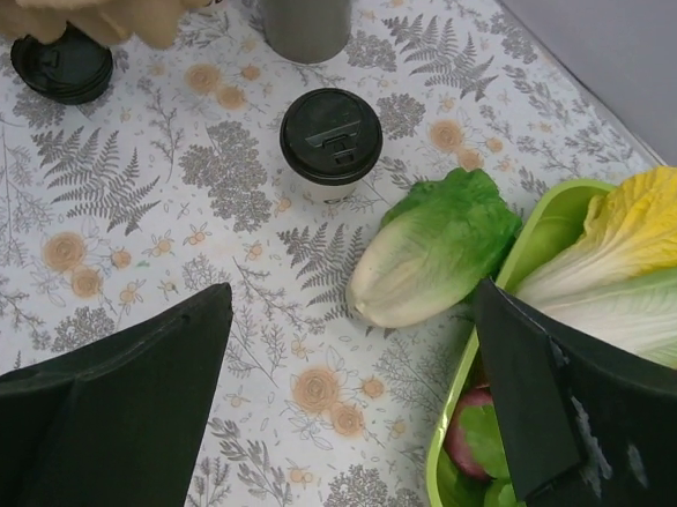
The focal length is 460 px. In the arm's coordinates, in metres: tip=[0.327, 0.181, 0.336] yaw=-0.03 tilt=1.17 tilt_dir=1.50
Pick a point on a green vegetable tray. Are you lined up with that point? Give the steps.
Green vegetable tray: at (553, 229)
Spot straight below the gripper: (326, 345)
Error right in the image ≈ 0.246 m
Error up in the image ≈ 0.126 m
Image right, in the arm's axes = (cos(yaw), sin(yaw)) = (cos(-0.03), sin(-0.03)) = (1.000, -0.030)
Image up, in the arm's axes = (-sin(yaw), cos(yaw)) = (0.030, 1.000)
Move = error right × image right + error up × image up = 0.246 × (1.000, -0.030) + 0.126 × (0.030, 1.000) = (0.250, 0.119) m
New position = tip + move = (0.327, 0.181) + (0.250, 0.119) = (0.577, 0.300) m
Length of the move = √(0.250² + 0.119²) = 0.277 m
Lined up (within 0.02 m)? 0.277 ≥ 0.02, so no
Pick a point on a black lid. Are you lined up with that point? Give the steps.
Black lid: at (329, 131)
Spot straight below the gripper: (326, 345)
Error right in the image ≈ -0.005 m
Error up in the image ≈ 0.172 m
Image right, in the arm's axes = (cos(yaw), sin(yaw)) = (cos(-0.03), sin(-0.03)) = (1.000, -0.030)
Image up, in the arm's axes = (-sin(yaw), cos(yaw)) = (0.030, 1.000)
Move = error right × image right + error up × image up = -0.005 × (1.000, -0.030) + 0.172 × (0.030, 1.000) = (0.000, 0.172) m
New position = tip + move = (0.327, 0.181) + (0.000, 0.172) = (0.327, 0.353) m
Length of the move = √(0.000² + 0.172²) = 0.172 m
Lined up (within 0.02 m)? 0.172 ≥ 0.02, so no
